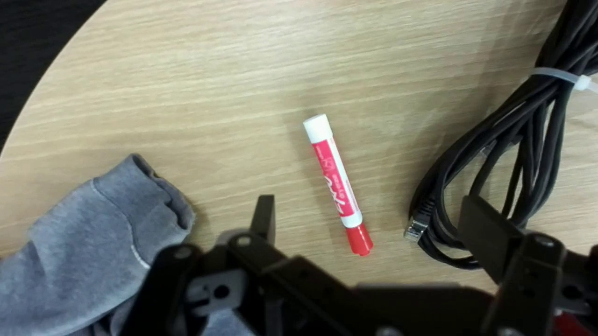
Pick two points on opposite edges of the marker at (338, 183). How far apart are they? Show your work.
Physical span ≈ 12.2 cm
Opposite edges: (313, 117), (366, 255)
Span in pixels = √((366 - 313)² + (255 - 117)²) = 148 px
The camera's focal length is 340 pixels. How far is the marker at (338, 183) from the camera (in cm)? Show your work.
Distance = focal length · physical span / span in pixels = 340 · 12.2 / 148 = 28.0 cm
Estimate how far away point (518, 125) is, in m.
0.234
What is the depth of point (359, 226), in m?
0.277
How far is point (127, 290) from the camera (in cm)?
25.7
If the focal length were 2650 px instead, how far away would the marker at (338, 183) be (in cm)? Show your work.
Distance = focal length · physical span / span in pixels = 2650 · 12.2 / 148 = 218.4 cm
